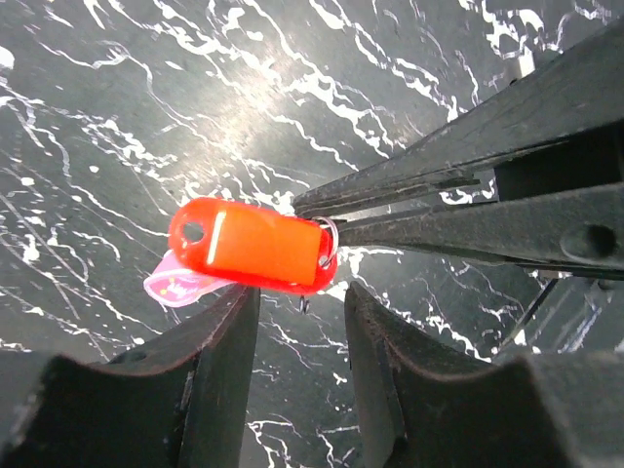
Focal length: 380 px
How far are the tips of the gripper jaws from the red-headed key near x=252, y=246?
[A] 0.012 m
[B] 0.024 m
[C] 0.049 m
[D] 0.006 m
[C] 0.049 m

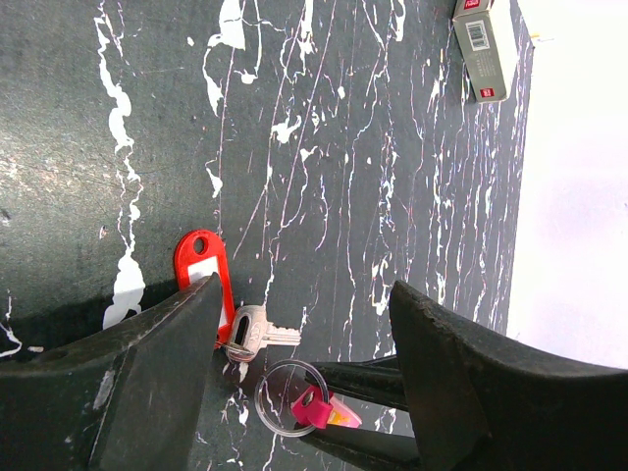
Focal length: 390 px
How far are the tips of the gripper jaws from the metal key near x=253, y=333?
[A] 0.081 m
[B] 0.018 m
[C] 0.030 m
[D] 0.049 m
[C] 0.030 m

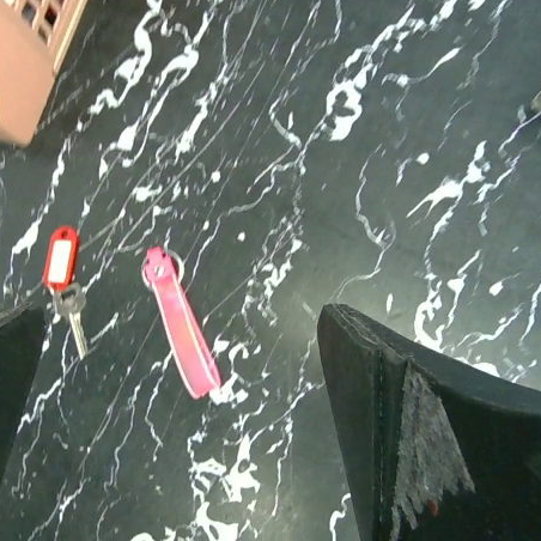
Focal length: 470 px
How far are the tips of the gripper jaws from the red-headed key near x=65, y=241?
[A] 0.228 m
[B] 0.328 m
[A] 0.228 m

